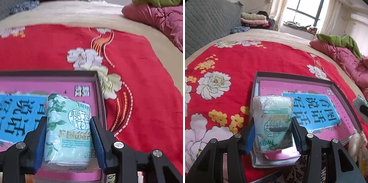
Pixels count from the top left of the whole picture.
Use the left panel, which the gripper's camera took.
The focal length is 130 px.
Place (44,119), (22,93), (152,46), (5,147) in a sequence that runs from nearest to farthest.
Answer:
(44,119) → (5,147) → (22,93) → (152,46)

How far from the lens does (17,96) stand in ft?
0.820

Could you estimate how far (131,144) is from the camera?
0.657 feet

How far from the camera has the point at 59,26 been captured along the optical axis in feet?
1.645

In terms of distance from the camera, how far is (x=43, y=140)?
9.0 cm

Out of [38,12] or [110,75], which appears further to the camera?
[38,12]

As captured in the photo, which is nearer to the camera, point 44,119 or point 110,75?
point 44,119

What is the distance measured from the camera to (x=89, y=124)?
0.114m

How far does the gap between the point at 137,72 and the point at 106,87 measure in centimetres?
11.2

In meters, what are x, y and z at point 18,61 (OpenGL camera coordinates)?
(-0.214, 0.088, -0.340)

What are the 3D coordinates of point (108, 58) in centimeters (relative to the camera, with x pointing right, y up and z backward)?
(4.9, 9.2, -36.7)

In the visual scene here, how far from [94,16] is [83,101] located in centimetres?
72.7

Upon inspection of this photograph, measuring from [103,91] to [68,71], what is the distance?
0.285 ft

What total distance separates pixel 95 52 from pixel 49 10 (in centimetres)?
79.6

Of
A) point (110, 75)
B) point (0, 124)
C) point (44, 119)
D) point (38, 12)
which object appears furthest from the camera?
point (38, 12)

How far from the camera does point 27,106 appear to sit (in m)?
0.234

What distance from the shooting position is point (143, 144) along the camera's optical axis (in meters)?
0.202

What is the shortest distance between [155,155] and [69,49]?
38.5 centimetres

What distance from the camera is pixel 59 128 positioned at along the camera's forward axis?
0.324 feet

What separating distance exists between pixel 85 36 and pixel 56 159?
1.479 feet

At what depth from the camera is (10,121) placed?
20.2cm

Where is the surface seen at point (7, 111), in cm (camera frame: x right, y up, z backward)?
(-16.2, -4.1, -21.8)

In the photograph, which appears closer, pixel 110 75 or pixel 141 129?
pixel 141 129
